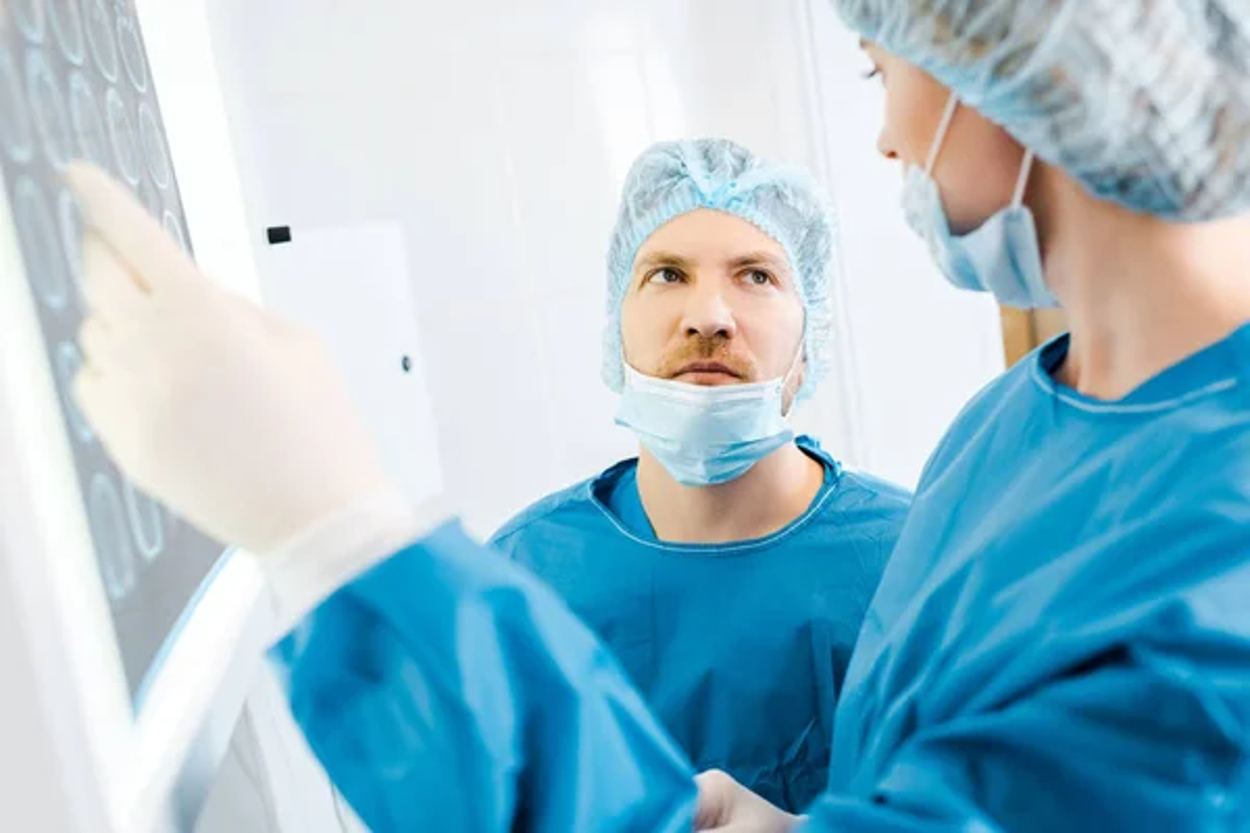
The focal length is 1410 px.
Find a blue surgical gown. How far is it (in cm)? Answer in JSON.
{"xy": [726, 613], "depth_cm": 111.9}
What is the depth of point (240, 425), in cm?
66.0
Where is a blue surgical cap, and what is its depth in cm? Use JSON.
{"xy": [736, 196], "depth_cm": 118.6}
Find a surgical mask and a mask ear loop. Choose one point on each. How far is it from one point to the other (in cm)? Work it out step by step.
Surgical mask: pixel (986, 244), depth ≈ 78.4 cm
Mask ear loop: pixel (940, 134), depth ≈ 77.8 cm
Difference in the image plane ≈ 6.6 cm
Depth difference = 78.4 − 77.8 = 0.6 cm
Straight-line distance = √(difference in the image plane² + depth difference²) = √(6.6² + 0.6²) = 6.6 cm
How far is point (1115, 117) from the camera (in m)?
0.71
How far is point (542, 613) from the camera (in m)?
0.69
